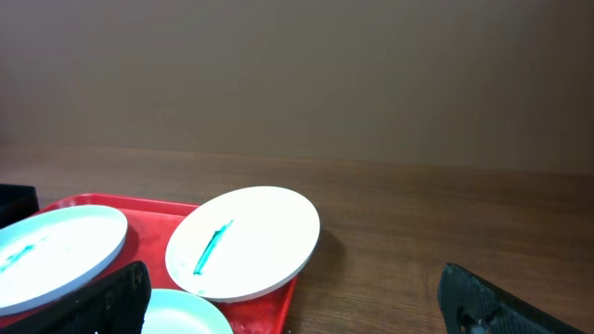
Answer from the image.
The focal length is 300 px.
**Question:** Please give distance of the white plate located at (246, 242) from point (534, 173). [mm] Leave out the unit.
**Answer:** 536

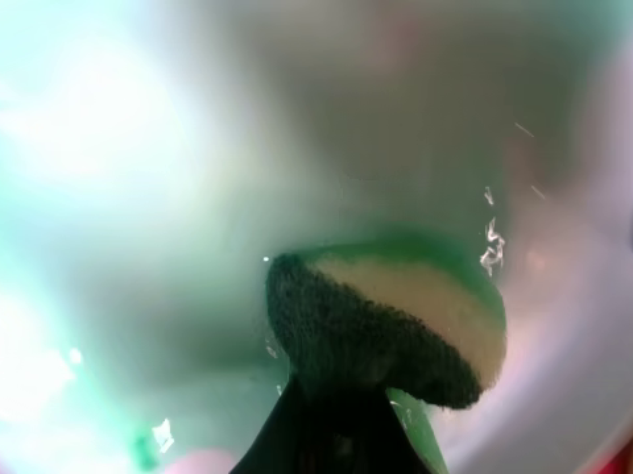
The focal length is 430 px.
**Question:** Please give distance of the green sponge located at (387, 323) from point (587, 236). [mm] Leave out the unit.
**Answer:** 64

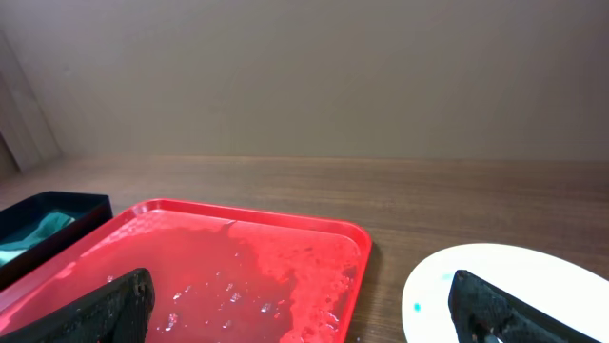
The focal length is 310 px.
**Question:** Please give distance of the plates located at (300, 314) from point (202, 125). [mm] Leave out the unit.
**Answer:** 530

